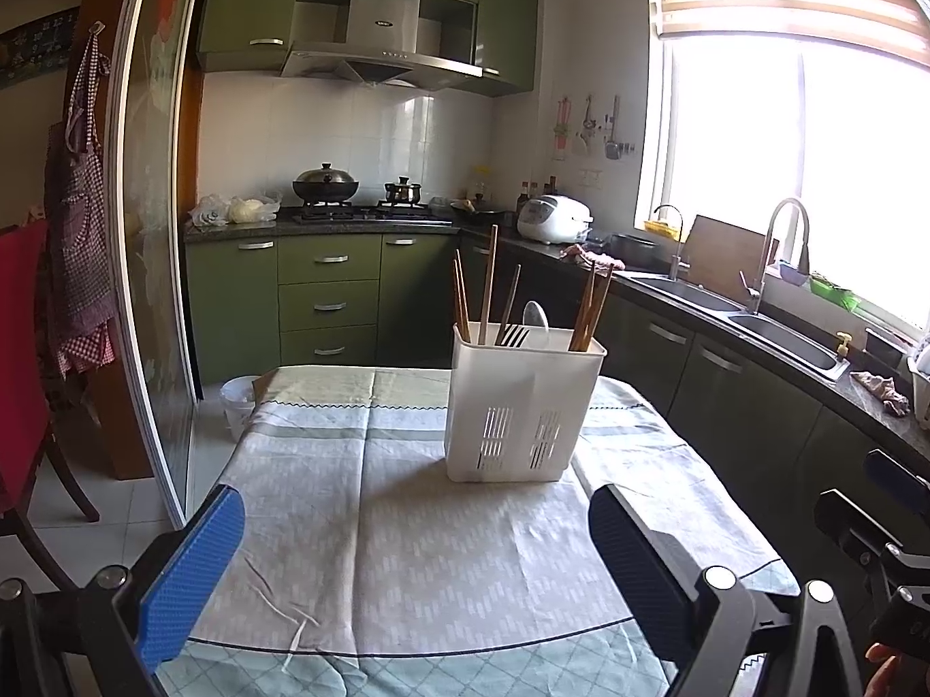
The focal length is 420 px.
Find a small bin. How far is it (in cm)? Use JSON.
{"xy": [519, 405], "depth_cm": 38.4}
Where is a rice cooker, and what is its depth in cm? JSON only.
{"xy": [549, 218], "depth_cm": 159.0}
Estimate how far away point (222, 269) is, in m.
1.588
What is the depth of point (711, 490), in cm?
41.6
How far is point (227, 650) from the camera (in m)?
0.231
